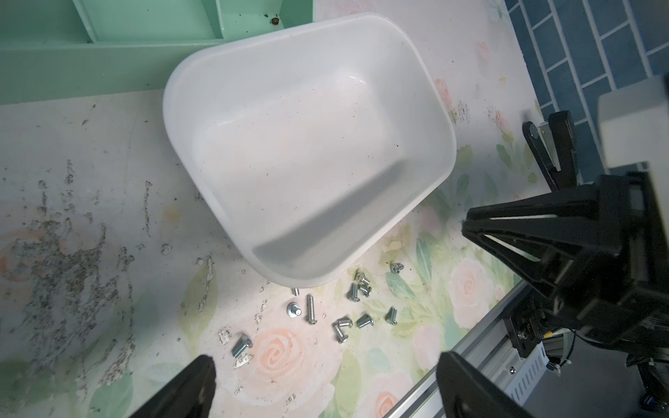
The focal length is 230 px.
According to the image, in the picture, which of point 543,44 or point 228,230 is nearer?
point 228,230

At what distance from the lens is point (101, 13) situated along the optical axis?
158 millimetres

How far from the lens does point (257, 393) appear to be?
7.64 inches

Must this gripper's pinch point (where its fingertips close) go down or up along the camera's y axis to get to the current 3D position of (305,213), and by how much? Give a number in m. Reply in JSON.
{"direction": "up", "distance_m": 0.057}

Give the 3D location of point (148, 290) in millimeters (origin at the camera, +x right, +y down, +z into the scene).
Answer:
(-131, 47, 172)

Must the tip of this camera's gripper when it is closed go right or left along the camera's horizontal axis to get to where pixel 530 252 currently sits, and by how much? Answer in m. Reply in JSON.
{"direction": "right", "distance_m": 0.152}

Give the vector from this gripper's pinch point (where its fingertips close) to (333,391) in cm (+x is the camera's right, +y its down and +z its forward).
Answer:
(0.5, 10.1, 12.8)

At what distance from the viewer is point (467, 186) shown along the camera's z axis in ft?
1.170

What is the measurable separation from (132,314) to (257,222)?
0.106m

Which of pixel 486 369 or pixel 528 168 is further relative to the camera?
pixel 528 168

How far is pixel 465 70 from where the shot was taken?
0.399 meters

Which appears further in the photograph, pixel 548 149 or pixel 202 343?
pixel 548 149

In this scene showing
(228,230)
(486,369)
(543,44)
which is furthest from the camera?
(543,44)

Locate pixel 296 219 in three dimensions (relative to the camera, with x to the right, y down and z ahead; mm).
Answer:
(-30, -2, 226)

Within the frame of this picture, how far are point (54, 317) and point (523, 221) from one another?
0.334 m

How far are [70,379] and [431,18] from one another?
1.860 feet

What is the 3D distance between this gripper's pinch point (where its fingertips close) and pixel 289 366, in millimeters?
138

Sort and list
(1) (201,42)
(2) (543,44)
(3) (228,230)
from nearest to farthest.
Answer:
(3) (228,230), (1) (201,42), (2) (543,44)

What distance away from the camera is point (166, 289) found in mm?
176

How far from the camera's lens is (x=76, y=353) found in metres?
0.151

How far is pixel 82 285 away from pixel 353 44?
0.939 feet

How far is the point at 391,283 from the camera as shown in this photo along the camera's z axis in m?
0.270

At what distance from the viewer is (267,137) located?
222 mm

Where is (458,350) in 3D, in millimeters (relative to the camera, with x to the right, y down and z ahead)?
(171, 158, 305)

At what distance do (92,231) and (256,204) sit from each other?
0.368 ft

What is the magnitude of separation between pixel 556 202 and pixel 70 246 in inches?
13.56

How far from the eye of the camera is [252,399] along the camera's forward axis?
0.192 meters
